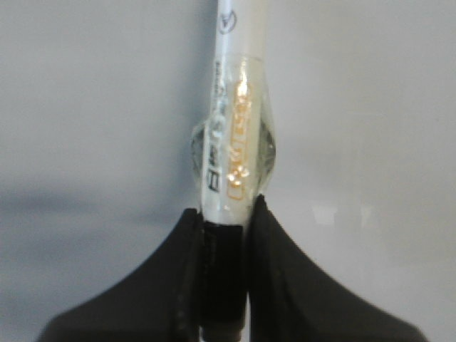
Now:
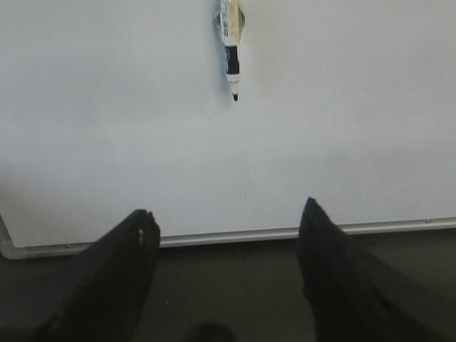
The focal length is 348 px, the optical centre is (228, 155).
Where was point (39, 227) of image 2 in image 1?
out of view
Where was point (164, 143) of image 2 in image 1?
hidden
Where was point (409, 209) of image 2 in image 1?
out of view
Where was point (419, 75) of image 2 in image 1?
out of view
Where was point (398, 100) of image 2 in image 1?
out of view
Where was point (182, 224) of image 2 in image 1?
out of view
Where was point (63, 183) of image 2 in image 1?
out of view
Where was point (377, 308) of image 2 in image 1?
on the gripper
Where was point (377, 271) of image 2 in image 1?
on the gripper
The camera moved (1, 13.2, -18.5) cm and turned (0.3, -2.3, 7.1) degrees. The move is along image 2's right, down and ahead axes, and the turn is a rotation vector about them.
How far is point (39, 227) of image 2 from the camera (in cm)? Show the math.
In image 1: out of view, so can't triangulate
Estimated depth ≈ 45.5 cm
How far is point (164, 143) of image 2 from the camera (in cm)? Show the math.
In image 1: hidden, so can't triangulate
Estimated depth ≈ 40.6 cm
